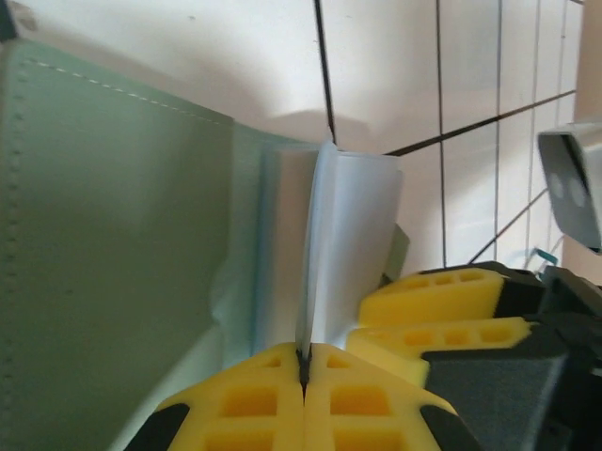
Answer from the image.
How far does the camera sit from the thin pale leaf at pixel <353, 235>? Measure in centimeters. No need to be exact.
15

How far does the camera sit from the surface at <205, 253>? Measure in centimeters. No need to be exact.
11

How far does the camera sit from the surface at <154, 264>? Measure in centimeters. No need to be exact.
10

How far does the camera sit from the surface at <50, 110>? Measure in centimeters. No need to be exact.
8

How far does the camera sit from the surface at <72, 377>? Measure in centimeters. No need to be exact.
9

